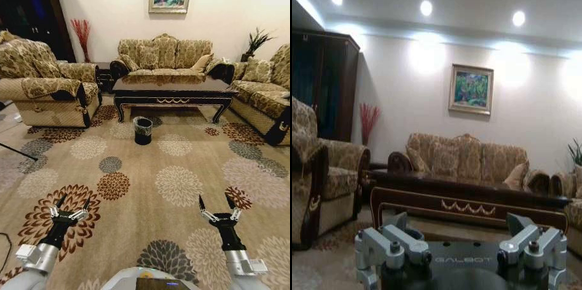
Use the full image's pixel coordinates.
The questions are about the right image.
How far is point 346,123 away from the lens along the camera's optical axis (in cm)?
374.5

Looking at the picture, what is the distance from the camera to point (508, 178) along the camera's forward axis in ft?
10.119

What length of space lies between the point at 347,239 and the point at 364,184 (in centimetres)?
76.4

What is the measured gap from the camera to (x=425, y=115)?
3836 millimetres

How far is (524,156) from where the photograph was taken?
3331 millimetres

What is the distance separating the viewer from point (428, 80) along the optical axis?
386.6cm

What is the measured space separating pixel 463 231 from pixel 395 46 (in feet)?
9.344

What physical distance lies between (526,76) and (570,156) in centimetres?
133.7

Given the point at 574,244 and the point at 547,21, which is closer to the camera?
the point at 574,244

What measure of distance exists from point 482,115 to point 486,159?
0.697m

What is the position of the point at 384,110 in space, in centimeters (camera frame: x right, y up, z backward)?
(-96.8, 48.8, -389.6)

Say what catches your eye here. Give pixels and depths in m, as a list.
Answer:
- table (463, 199): 1.697 m

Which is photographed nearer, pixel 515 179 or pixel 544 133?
pixel 515 179

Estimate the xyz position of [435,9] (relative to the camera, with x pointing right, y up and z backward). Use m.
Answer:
(-0.028, 1.702, -3.479)

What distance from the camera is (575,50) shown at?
3640mm

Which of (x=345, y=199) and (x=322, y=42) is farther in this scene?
(x=322, y=42)

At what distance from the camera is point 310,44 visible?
3.644 meters

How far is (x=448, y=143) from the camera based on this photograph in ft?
11.414
